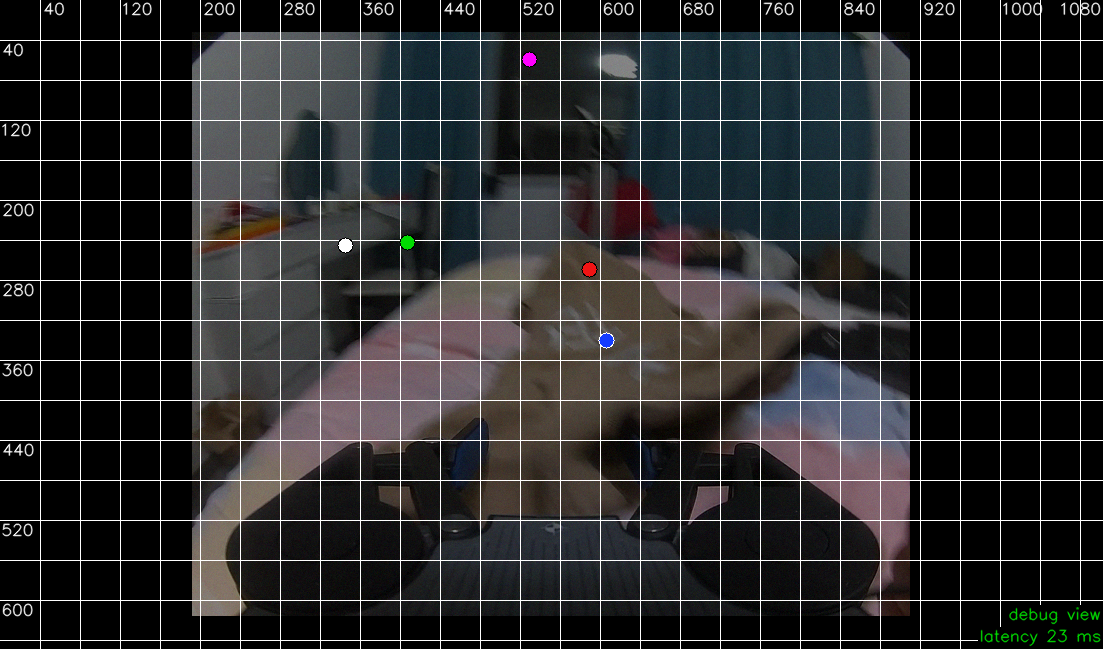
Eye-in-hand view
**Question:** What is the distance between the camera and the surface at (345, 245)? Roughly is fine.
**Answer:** 1.1m

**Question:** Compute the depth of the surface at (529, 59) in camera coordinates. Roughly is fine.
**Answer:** 1.4m

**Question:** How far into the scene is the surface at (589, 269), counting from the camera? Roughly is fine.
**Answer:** 0.4m

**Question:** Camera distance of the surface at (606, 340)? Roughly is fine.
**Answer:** 0.3m

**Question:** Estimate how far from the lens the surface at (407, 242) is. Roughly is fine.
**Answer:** 1.6m

